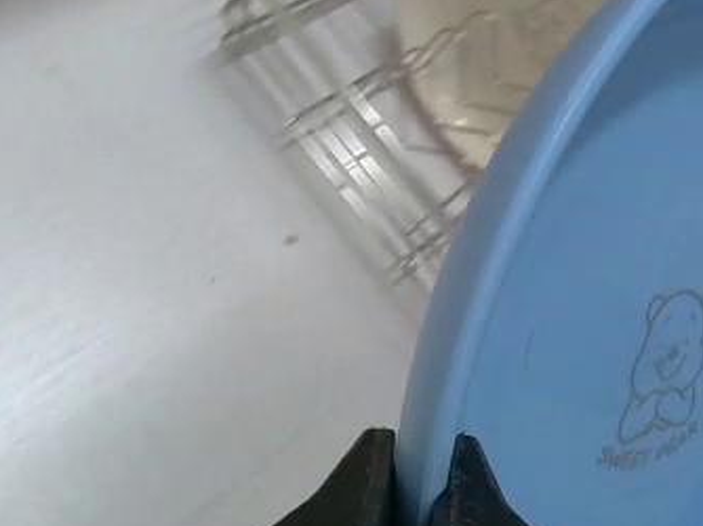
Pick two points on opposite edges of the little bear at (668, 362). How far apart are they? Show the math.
Physical size ≈ 3.5 cm
Opposite edges: (654, 430), (685, 290)
Size in the image = √((685 − 654)² + (430 − 290)²) = 143 px
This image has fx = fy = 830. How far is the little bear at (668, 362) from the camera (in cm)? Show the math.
Distance from the camera = focal length × physical size / size in the image = 830 × 3.5 / 143 = 20.3 cm
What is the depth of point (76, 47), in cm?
46.5
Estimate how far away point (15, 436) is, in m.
0.402
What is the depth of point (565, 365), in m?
0.168
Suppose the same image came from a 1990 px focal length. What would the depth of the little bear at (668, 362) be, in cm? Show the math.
Distance from the camera = focal length × physical size / size in the image = 1990 × 3.5 / 143 = 48.7 cm
